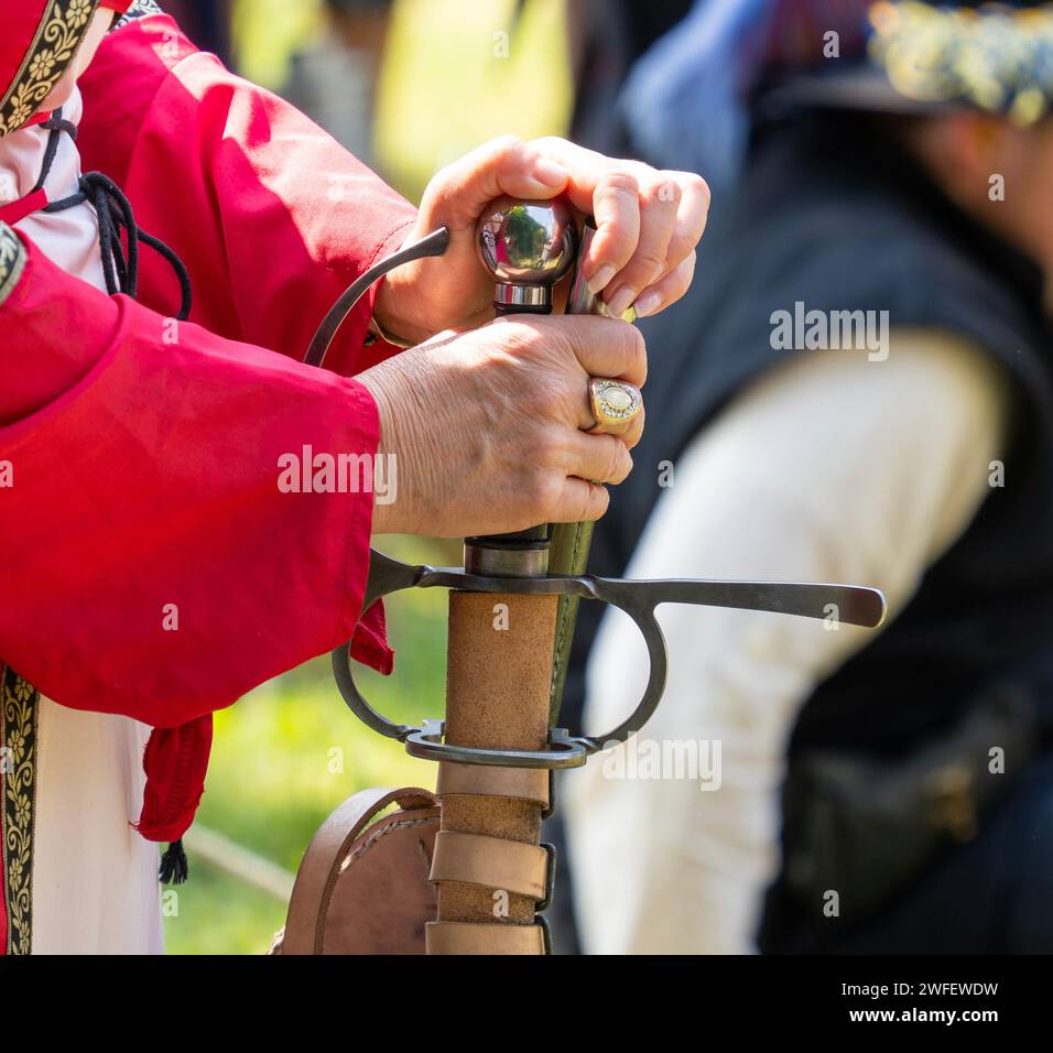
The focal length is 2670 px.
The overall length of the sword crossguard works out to 22.0cm.
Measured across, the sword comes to 21.9cm.
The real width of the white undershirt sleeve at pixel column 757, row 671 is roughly 18.8cm.
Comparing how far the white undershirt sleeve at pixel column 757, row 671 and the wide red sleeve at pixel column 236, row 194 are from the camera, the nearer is the wide red sleeve.
